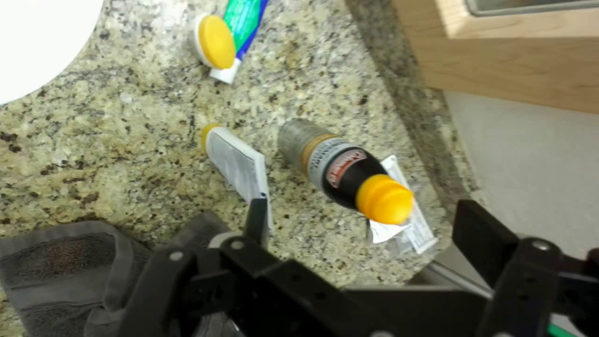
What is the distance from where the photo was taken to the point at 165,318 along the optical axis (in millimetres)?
83

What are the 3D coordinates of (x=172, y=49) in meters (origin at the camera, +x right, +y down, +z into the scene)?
(-0.119, -0.113, 0.322)

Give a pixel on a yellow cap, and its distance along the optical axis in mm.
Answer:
(385, 200), 237 mm

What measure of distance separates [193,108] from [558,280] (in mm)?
323

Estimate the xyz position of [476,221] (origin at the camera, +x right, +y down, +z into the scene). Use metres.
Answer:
(0.073, 0.021, 0.142)

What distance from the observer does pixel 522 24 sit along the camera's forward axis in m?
0.248

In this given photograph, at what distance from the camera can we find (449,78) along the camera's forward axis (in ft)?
1.069

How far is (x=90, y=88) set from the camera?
31.0cm

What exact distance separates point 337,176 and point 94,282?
0.279 metres

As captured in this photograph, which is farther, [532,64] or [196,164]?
[196,164]

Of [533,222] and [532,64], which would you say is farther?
[533,222]

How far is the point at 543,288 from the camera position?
88 mm

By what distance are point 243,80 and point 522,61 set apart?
0.245 meters

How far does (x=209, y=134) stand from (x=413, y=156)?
11.12 inches

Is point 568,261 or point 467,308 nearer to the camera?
point 467,308

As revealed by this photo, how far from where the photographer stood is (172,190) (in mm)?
367

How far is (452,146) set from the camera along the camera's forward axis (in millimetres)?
411

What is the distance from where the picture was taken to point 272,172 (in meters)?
0.403
